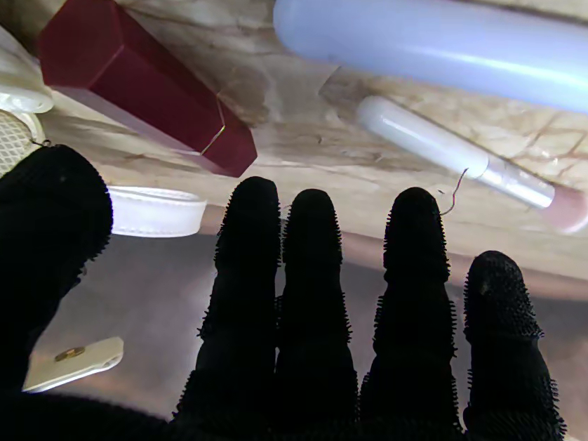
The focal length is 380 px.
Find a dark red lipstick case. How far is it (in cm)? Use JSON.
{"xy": [142, 84], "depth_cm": 9.3}
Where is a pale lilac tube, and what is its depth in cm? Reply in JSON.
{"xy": [497, 56], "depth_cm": 6.6}
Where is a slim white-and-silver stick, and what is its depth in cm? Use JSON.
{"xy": [458, 161], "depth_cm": 12.2}
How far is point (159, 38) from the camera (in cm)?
9.8
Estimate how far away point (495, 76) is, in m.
0.068
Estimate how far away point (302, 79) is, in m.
0.106
